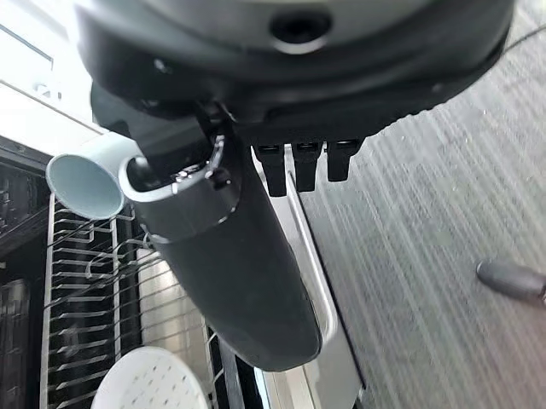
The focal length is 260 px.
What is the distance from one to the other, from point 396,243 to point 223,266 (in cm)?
66.6

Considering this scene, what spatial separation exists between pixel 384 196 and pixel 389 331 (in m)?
0.333

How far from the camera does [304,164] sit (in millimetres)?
138

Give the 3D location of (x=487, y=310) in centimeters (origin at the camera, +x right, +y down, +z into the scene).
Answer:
(45.9, 20.9, 54.6)

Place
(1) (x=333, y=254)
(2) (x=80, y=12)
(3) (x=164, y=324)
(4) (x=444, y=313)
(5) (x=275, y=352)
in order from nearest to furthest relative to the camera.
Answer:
(2) (x=80, y=12) → (5) (x=275, y=352) → (3) (x=164, y=324) → (4) (x=444, y=313) → (1) (x=333, y=254)

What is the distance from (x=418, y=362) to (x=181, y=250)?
0.685m

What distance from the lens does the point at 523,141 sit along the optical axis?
0.603m

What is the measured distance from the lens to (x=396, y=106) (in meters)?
0.055

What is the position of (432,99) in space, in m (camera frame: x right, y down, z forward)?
(0.032, -0.023, 0.052)

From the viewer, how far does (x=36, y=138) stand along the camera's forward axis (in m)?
0.367

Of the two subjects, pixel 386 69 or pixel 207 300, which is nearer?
pixel 386 69

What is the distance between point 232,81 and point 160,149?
2.3 cm

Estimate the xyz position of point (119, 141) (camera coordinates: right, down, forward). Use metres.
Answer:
(-0.154, -0.073, 0.261)

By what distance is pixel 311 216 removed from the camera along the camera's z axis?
0.749 meters

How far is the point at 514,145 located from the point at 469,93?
7.06 inches

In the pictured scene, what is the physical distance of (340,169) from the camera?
140 mm

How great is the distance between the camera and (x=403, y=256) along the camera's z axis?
2.071 ft

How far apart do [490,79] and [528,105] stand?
0.112 metres

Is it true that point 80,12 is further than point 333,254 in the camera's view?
No

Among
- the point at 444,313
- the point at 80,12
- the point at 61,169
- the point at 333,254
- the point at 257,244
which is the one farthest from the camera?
the point at 333,254

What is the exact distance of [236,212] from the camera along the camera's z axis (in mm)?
62

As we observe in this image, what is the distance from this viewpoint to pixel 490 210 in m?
0.592

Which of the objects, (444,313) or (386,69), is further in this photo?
(444,313)
